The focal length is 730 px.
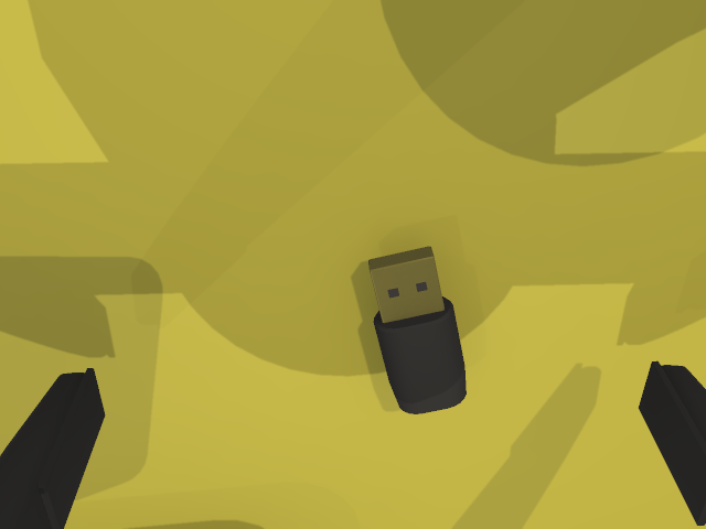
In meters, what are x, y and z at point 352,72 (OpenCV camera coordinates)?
(0.000, -0.032, 0.123)

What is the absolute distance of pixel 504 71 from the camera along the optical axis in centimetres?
12.4

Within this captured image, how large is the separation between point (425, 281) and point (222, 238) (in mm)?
39

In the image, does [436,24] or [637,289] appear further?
[637,289]

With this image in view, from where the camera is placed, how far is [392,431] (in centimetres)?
16.1

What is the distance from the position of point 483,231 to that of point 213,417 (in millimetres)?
70

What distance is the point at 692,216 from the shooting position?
13.9 cm

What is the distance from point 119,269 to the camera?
0.139m

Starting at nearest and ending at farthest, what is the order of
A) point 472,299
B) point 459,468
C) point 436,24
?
point 436,24 < point 472,299 < point 459,468

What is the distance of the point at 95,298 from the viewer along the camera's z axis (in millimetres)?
142

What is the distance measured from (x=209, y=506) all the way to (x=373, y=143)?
3.75 inches

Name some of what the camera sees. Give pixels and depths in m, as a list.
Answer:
- USB stick [417,333]: 0.137 m

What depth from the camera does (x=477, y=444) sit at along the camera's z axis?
0.164 metres

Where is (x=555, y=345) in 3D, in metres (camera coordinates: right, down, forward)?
(0.042, 0.017, 0.152)

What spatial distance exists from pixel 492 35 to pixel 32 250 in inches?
3.60

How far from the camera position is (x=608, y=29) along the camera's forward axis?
121 millimetres

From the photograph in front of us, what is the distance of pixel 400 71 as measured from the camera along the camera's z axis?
0.123m
